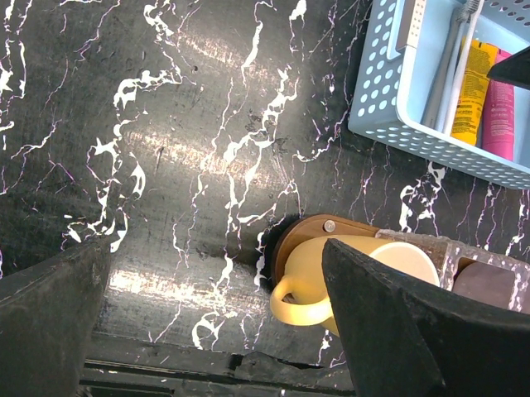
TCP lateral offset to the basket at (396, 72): right: 15.5 cm
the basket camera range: 30.8 cm
